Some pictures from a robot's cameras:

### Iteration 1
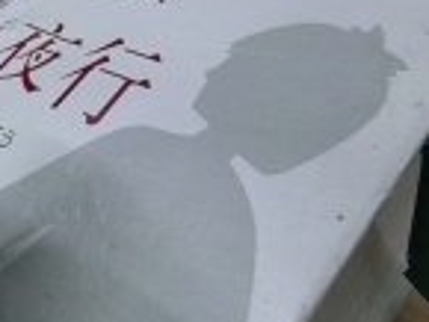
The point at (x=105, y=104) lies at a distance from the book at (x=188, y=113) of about 17 mm.
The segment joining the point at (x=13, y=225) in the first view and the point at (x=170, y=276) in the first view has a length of 26 mm.

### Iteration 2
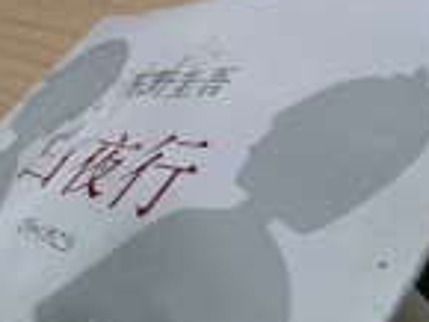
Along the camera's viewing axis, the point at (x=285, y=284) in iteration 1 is 87 mm out.
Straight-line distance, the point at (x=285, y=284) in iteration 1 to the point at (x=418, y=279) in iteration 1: 21 mm.
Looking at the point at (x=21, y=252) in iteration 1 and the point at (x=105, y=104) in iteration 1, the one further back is the point at (x=105, y=104) in iteration 1.
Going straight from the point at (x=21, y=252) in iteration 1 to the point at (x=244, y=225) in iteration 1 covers 31 mm.
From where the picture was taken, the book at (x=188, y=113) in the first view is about 108 mm away.
